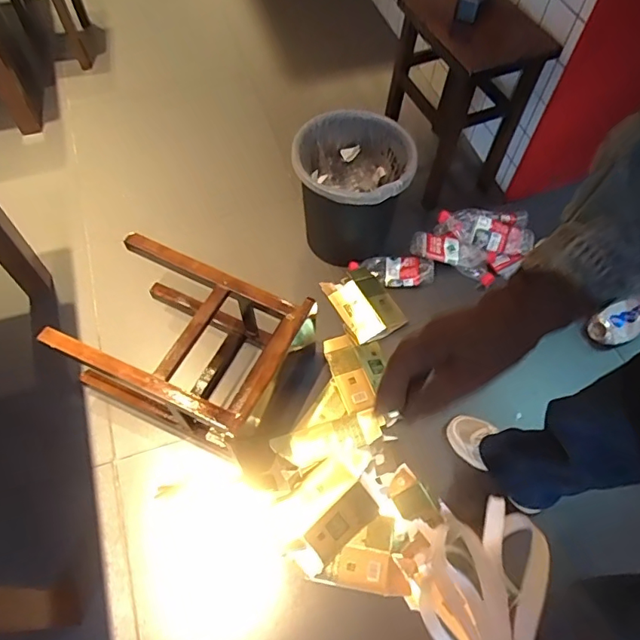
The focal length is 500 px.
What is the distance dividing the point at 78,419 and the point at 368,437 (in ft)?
2.20

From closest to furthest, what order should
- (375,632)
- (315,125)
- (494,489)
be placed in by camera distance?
1. (375,632)
2. (494,489)
3. (315,125)

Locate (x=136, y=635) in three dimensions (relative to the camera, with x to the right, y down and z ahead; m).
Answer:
(-0.348, 0.596, 0.949)

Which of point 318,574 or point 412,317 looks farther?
point 412,317

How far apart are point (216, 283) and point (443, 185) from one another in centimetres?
82.1

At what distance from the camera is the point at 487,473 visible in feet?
3.60

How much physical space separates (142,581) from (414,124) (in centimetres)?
143.2

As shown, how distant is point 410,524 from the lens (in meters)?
1.03

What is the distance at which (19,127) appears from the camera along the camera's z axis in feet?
5.51

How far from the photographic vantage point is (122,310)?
1322 mm

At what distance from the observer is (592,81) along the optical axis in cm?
126.2

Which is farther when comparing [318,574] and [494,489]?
[494,489]

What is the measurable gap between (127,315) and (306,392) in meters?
0.52

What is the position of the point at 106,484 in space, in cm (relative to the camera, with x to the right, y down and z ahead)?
(-46.4, 35.7, 109.0)

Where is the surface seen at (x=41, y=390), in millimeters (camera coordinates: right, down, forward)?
(-676, 170, 1214)

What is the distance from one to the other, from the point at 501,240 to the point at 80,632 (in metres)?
1.31

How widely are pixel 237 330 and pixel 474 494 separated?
0.67 meters

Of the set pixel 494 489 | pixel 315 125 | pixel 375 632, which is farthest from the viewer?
pixel 315 125

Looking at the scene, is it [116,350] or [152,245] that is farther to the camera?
[116,350]

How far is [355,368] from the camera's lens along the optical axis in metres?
1.20

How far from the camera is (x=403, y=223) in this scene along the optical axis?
153.9 centimetres

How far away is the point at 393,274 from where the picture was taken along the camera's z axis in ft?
4.48

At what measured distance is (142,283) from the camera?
4.380 ft
